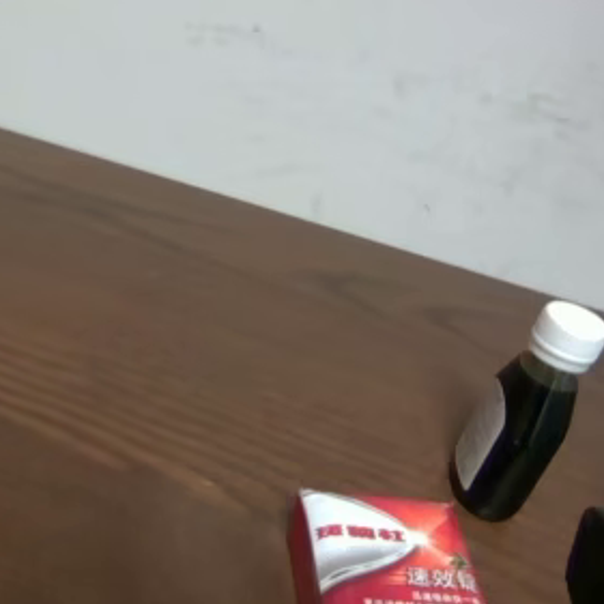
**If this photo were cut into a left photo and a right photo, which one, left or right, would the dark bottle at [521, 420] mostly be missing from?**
left

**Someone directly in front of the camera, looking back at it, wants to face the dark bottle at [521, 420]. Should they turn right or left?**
left

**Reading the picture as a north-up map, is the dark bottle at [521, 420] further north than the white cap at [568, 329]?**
no

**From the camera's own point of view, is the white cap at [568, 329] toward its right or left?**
right

